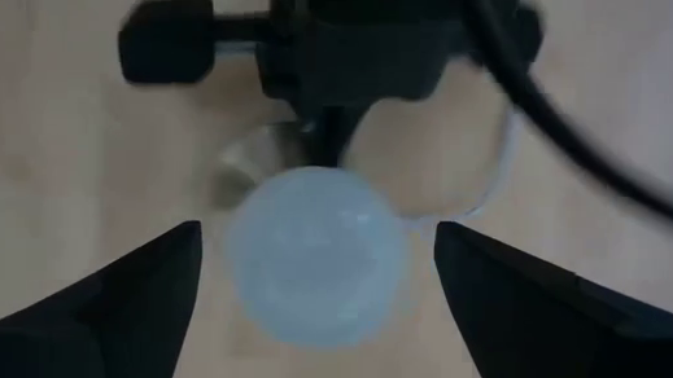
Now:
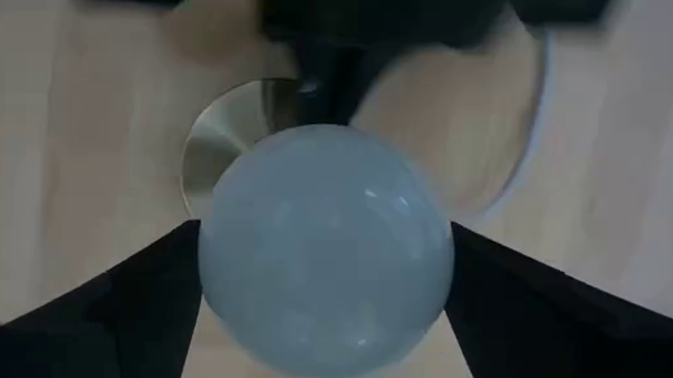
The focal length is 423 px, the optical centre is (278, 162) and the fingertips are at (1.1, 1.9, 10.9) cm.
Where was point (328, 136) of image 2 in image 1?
[318, 177]
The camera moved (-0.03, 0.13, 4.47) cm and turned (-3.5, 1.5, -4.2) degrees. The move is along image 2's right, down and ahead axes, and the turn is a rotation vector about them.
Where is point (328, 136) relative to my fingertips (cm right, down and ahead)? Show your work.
Same point in image 1: (318, 177)
Lens distortion: small, but the parallax is too slight for a reliable depth
Depth by eye: about 9.4 cm
Right of the camera = (x - centre x) * depth / focal length = (328 - 278) * 9.4 / 423 = 1.1 cm
Down from the camera = (y - centre y) * depth / focal length = (136 - 162) * 9.4 / 423 = -0.6 cm
From the fingertips = (right, down, depth) - fingertips = (1.1, -0.6, 9.4) - (1.1, 1.9, 10.9) = (0.0, -2.5, -1.5) cm
If I closed now, would that point be between the fingertips? no
